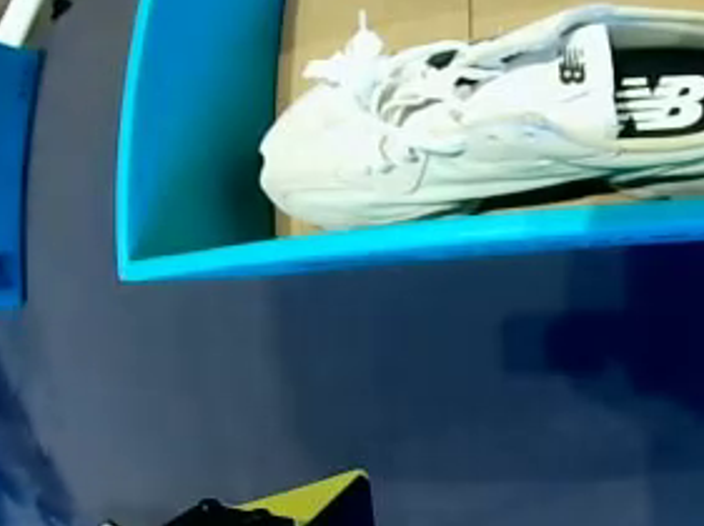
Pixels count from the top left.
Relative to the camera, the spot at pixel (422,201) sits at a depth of 24.3 cm.
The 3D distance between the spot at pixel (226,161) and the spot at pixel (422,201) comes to 14.6 cm.
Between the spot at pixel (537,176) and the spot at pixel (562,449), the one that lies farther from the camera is the spot at pixel (562,449).
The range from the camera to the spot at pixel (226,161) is 32.7 cm.
